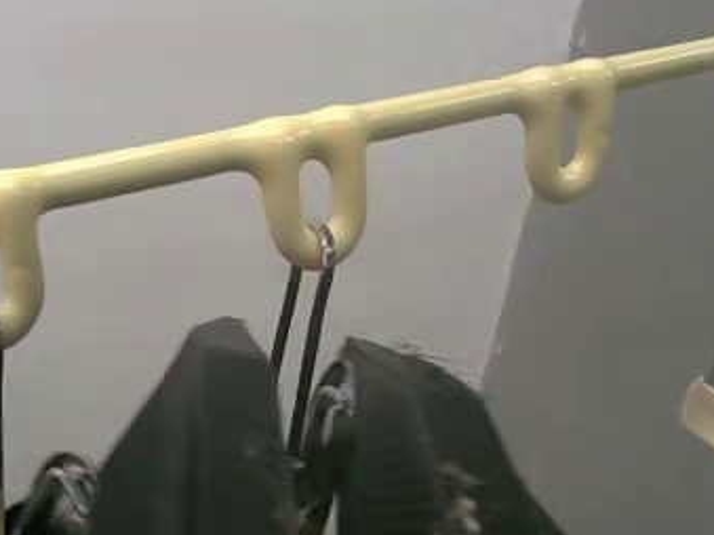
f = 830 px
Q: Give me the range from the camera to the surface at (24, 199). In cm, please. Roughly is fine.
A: 12 centimeters
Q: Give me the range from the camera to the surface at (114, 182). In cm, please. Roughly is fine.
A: 13 centimeters
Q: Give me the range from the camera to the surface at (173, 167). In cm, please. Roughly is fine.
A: 13 centimeters
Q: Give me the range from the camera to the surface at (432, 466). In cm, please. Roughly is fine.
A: 7 centimeters
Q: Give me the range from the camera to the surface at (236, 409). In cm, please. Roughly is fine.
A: 8 centimeters
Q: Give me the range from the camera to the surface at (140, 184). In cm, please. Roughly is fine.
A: 13 centimeters
